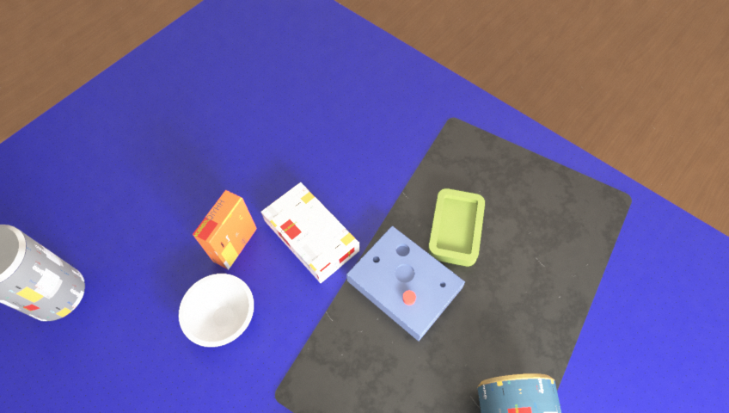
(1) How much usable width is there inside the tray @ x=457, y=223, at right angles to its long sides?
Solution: 4.1 cm.
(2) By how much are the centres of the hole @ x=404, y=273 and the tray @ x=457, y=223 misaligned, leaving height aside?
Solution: 9.3 cm.
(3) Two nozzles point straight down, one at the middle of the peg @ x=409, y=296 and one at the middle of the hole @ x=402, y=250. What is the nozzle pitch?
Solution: 5.8 cm.
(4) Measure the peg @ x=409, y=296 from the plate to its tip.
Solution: 0.8 cm.
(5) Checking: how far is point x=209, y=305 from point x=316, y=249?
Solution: 13.6 cm.
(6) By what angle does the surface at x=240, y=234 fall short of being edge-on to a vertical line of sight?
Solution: 0 deg.
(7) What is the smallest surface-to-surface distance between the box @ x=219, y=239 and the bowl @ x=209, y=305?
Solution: 1.6 cm.
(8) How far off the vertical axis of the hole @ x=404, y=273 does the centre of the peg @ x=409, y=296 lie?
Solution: 3.0 cm.
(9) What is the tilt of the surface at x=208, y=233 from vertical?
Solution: 89 deg.
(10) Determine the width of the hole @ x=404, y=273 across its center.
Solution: 2.2 cm.
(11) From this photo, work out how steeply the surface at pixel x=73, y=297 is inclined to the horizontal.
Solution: 90 deg.
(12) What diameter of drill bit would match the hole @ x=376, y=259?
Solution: 0.8 cm.
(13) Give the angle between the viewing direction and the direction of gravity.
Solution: 28 deg.
